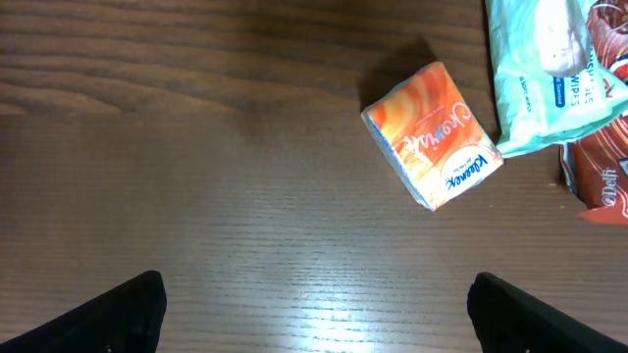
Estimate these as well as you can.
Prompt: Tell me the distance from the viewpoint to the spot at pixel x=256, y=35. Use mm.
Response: approximately 200 mm

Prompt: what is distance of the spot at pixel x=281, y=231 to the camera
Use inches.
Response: approximately 9 in

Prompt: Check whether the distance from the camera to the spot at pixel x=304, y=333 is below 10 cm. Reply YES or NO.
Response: NO

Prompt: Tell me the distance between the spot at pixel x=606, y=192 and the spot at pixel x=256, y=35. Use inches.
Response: approximately 9 in

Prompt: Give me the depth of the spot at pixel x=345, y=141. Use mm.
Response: approximately 210 mm

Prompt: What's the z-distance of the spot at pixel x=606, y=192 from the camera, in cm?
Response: approximately 19 cm

